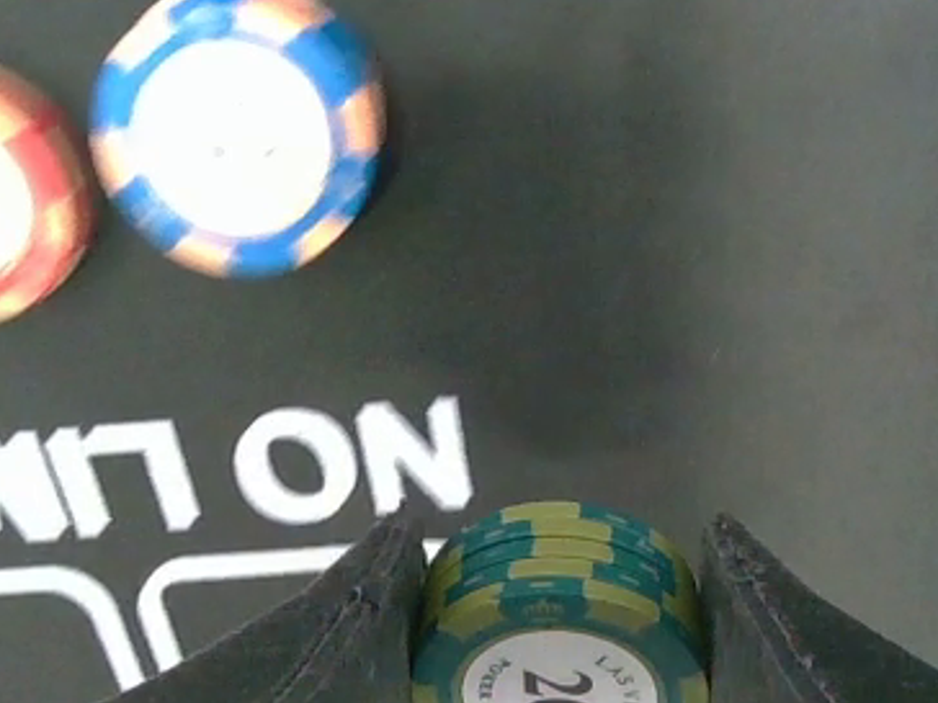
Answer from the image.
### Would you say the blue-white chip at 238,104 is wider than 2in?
no

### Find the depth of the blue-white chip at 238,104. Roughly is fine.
6in

